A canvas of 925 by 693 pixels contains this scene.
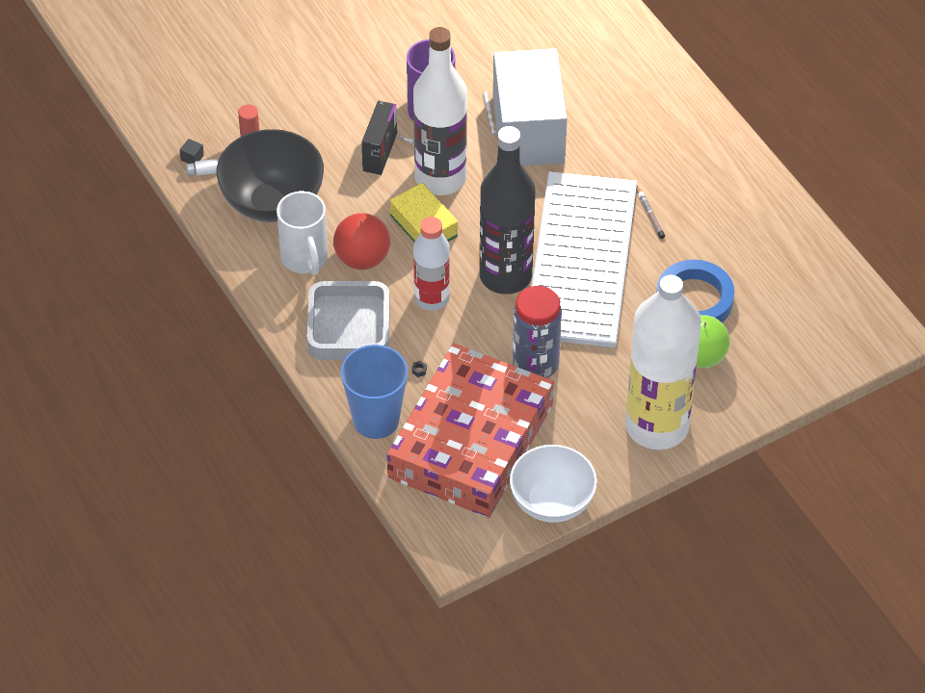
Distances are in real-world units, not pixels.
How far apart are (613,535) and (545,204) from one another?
0.831 metres

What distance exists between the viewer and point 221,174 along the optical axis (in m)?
4.092

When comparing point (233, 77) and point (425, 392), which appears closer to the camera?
point (425, 392)

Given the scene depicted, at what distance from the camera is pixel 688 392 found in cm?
378.4

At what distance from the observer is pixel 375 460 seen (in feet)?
12.639

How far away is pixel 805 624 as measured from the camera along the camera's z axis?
4.636 m

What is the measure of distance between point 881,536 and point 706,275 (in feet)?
2.944

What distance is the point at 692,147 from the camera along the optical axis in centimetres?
419.2

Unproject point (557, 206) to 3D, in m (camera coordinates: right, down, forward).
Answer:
(0.138, -0.203, 4.101)

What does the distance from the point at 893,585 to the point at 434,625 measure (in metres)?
0.764

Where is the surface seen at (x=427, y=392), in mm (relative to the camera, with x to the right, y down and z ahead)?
(-48, 62, 3849)

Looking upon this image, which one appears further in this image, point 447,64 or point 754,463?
point 754,463

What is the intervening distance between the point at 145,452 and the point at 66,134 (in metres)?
0.748

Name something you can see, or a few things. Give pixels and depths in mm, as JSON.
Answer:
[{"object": "pencil", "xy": [650, 214], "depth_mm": 4104}, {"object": "jar", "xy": [537, 331], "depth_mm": 3838}]

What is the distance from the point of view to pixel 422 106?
399.3cm

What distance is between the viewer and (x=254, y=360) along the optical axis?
4.956 m

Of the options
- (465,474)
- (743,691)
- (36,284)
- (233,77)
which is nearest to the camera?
(465,474)

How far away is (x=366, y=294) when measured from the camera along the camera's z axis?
13.174 feet
